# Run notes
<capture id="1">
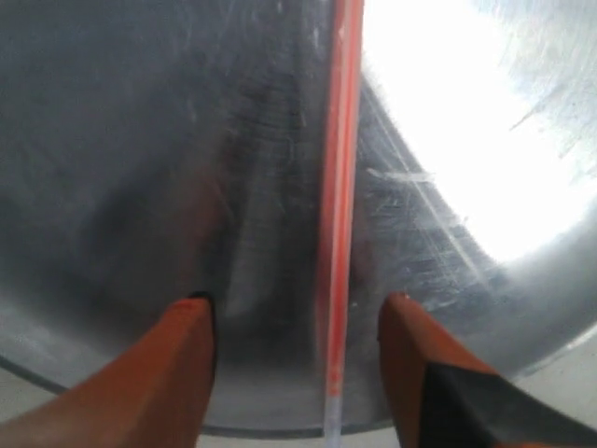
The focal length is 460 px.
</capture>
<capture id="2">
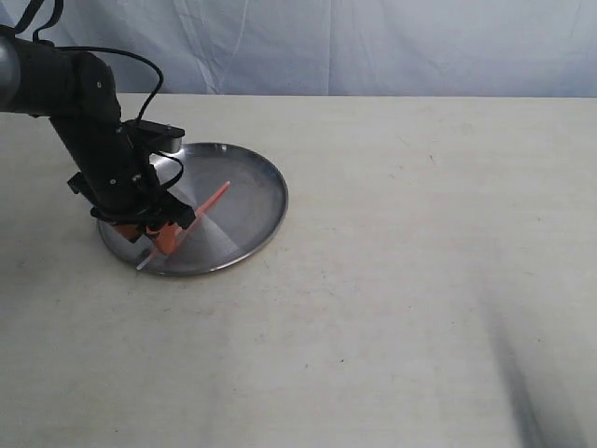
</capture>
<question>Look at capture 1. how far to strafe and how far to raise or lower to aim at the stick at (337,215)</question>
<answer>Right 10 mm, up 21 mm</answer>
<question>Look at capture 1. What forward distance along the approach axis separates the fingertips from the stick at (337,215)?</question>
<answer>25 mm</answer>
